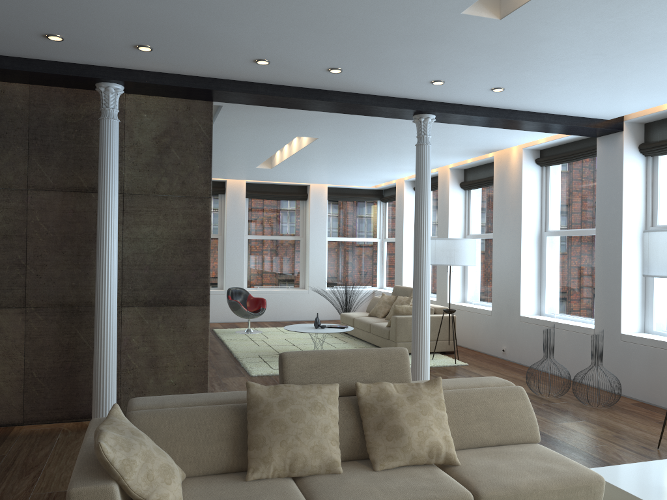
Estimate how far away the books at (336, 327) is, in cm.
850.5
